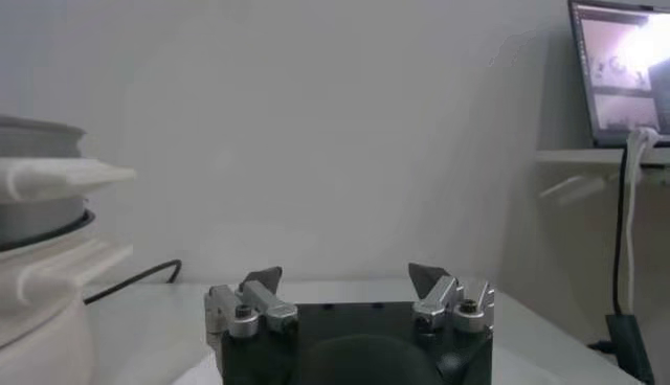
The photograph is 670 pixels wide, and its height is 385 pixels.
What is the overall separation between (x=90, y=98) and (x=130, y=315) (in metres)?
0.331

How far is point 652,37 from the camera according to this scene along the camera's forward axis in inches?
24.55

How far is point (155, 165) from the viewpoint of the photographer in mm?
539

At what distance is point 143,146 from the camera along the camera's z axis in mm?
534

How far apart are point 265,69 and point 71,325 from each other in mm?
434

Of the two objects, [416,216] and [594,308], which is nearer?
[416,216]

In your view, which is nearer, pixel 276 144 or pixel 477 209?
pixel 276 144

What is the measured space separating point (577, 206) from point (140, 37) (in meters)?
0.831

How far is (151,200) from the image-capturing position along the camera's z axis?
542mm

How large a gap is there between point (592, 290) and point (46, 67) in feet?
3.449

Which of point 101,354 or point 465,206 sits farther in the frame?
point 465,206

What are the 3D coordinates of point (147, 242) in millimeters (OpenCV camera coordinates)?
(-303, 69, 546)

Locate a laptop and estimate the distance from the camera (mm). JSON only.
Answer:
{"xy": [620, 68], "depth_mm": 603}

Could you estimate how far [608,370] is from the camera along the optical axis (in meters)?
0.360

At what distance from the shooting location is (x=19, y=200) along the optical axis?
18.8 centimetres

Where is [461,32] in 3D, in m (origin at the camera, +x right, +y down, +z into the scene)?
(0.219, -0.294, 0.608)

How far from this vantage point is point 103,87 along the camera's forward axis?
0.518 metres

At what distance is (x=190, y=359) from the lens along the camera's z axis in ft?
1.107
